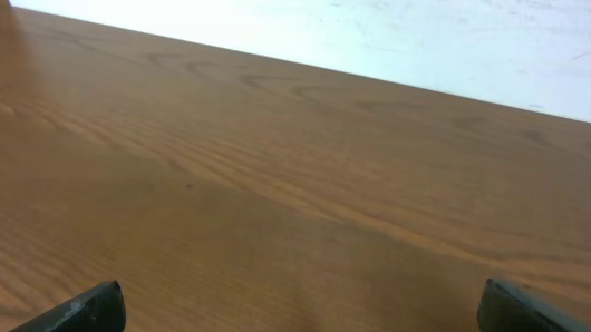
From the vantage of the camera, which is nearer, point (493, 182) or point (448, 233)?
point (448, 233)

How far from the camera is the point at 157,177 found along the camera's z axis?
38.0 cm

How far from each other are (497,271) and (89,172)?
1.331 feet

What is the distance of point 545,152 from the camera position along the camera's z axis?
1.467ft

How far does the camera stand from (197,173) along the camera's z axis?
0.39 meters

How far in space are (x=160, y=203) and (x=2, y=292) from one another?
134 millimetres

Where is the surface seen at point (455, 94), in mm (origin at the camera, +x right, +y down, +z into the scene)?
(253, -114, 573)

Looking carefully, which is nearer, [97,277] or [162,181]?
[97,277]

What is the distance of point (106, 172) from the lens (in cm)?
38.4

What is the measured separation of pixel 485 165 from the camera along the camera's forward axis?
0.42m

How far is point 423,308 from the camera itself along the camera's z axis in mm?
266

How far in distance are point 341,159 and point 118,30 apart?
0.61 meters

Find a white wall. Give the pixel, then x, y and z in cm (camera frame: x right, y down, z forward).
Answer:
(393, 23), at (14.9, -21.7, 55.6)

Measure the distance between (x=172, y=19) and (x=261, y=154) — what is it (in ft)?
1.49

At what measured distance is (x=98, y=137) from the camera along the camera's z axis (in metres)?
0.44

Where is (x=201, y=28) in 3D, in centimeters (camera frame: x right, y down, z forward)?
(-18.1, -26.4, 70.2)

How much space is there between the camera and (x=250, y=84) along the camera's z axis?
573mm
